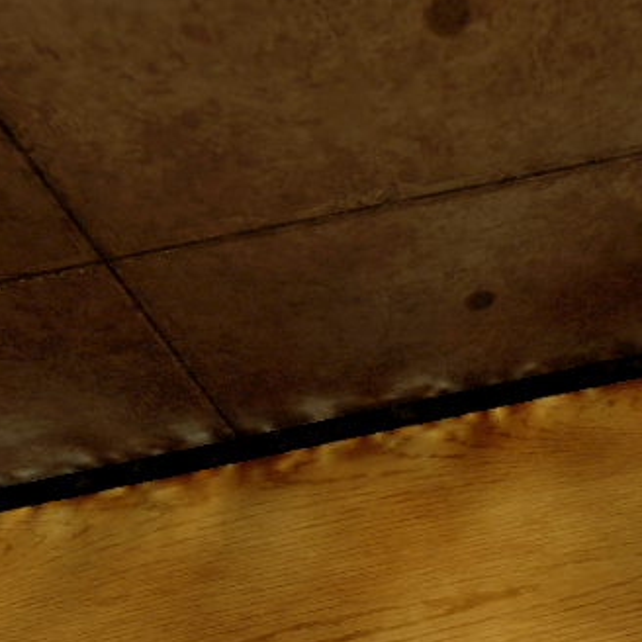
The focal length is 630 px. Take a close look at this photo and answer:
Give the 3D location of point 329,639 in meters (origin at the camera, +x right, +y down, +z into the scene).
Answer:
(0.04, 0.75, 1.63)

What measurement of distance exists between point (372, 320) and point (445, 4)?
2.64 feet

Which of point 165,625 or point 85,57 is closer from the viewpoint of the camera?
point 85,57

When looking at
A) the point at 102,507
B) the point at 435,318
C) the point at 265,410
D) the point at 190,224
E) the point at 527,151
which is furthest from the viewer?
the point at 102,507

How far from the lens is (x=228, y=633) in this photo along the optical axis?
5.61 feet

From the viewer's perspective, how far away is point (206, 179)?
1.21 metres

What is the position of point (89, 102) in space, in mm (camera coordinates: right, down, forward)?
(-368, -363, 1078)

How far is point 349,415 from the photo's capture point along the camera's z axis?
191 cm

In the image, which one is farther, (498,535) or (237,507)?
(237,507)

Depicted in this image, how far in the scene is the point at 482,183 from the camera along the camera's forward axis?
48.1 inches

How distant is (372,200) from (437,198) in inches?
5.3

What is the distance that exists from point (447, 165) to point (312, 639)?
1184 millimetres

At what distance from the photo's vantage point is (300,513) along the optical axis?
72.2 inches

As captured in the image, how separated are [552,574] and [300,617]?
2.07 ft

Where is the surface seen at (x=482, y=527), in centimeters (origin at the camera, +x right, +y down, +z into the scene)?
(43, 53, 166)

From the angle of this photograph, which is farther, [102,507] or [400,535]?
[102,507]

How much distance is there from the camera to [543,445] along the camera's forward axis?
68.3 inches

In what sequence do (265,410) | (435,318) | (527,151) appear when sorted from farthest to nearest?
1. (265,410)
2. (435,318)
3. (527,151)

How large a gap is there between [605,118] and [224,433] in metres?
1.37

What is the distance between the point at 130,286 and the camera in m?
1.43

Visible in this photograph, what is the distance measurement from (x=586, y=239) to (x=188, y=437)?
4.08 ft

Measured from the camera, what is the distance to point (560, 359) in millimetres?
1749
